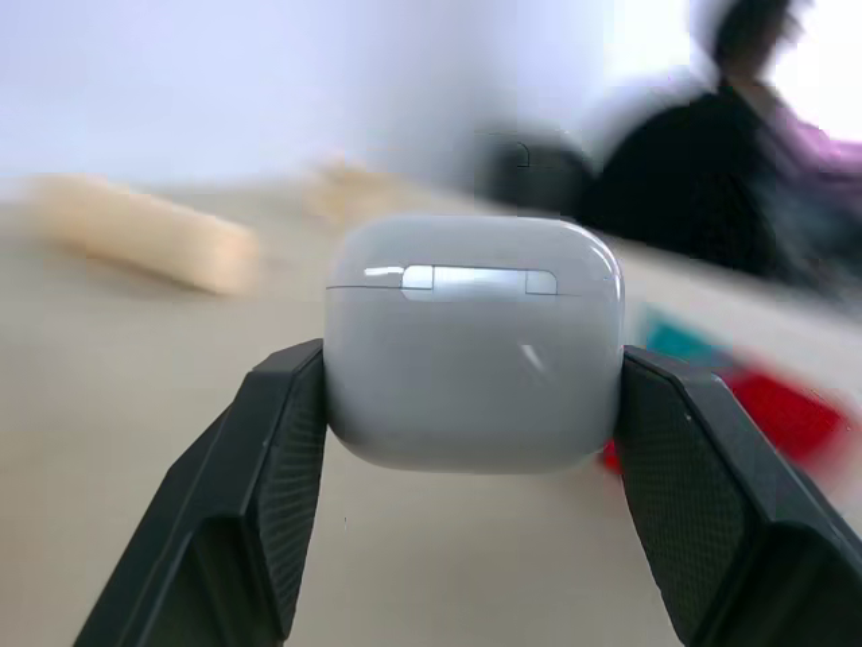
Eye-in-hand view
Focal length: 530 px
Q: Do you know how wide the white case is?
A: The white case measures 50 mm across.
